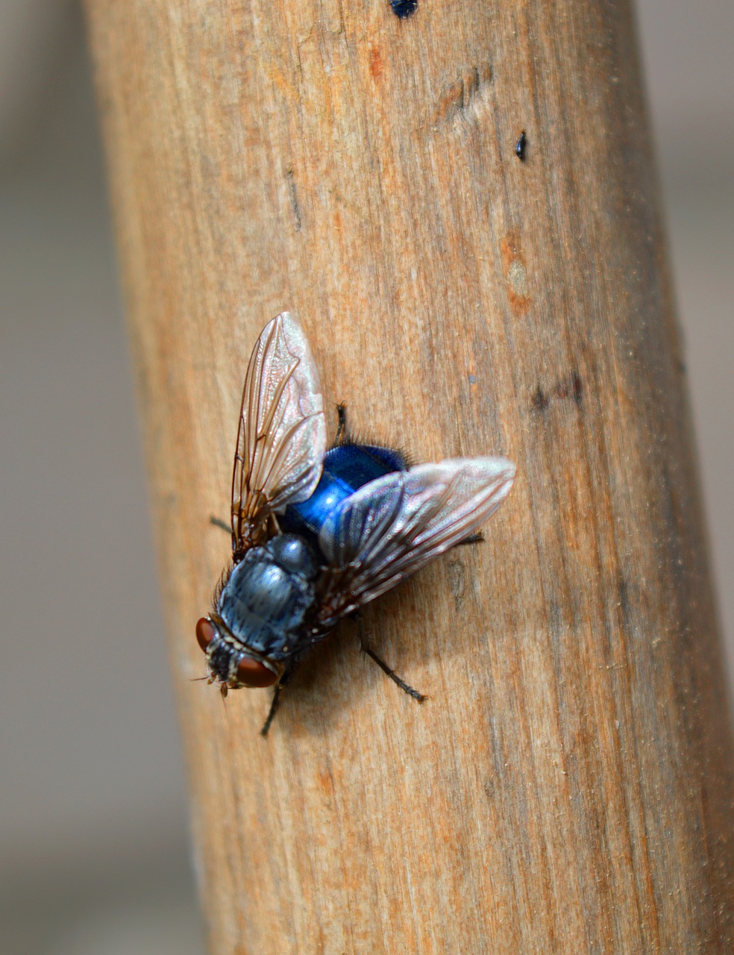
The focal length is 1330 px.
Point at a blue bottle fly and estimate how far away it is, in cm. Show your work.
Location: (321, 521)
Opposite edges: (265, 733), (342, 409)
Span in the image = √((342 − 265)² + (733 − 409)²) = 333 px
Physical span ≈ 1.1 cm
Depth = focal length × physical span / span in the image = 1330 × 1.1 / 333 = 4.4 cm
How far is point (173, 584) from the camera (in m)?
0.049
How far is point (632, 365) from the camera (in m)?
0.045
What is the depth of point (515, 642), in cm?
4.2
